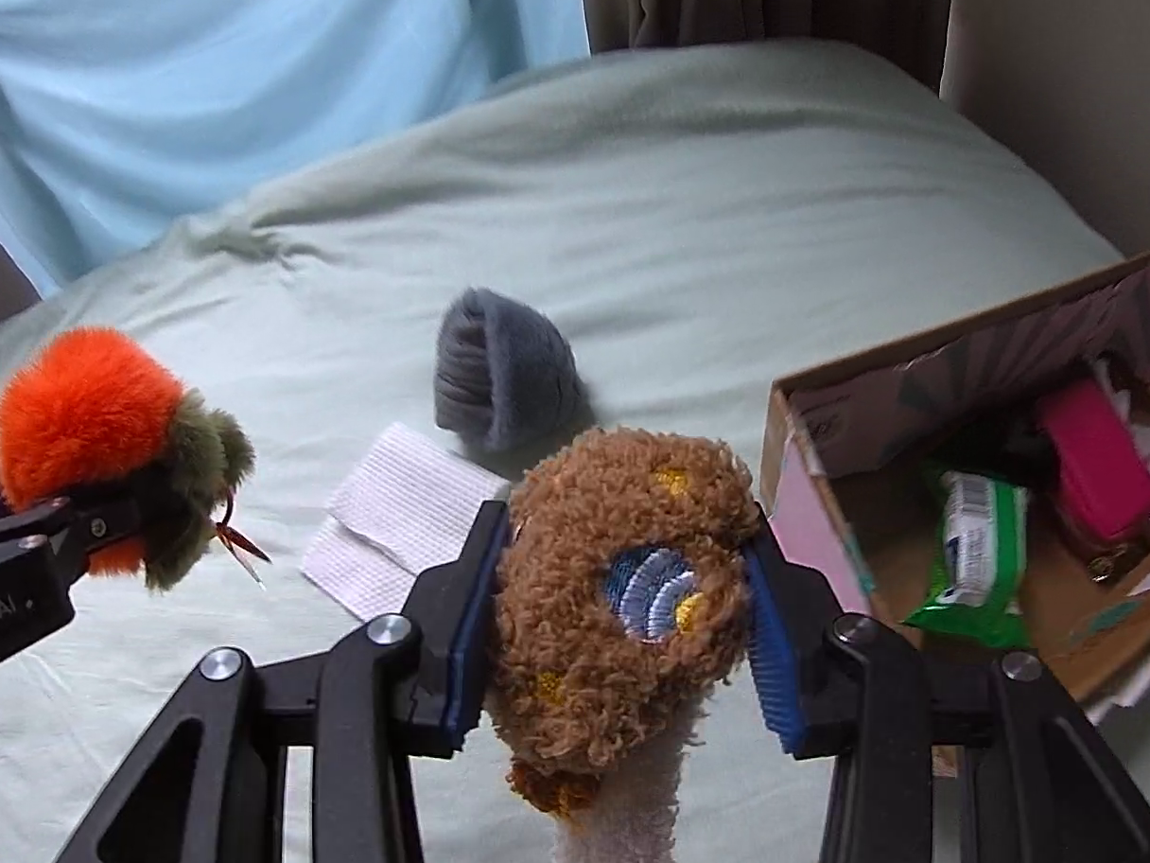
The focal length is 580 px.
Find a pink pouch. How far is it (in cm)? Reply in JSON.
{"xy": [1106, 491], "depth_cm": 22.0}
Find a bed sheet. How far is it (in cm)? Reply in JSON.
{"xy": [733, 218], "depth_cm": 44.9}
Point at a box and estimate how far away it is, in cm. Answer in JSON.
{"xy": [853, 427], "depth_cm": 25.9}
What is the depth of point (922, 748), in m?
0.050
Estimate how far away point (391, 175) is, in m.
0.512
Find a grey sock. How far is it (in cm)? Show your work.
Pixel: (507, 376)
Edge pixels: (437, 350), (577, 406)
Size in pixels = √((577 - 437)² + (406 - 350)²) = 151 px
Real size ≈ 8.9 cm
Depth = focal length · real size / size in pixels = 580 · 8.9 / 151 = 34.2 cm
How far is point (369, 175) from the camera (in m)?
0.511
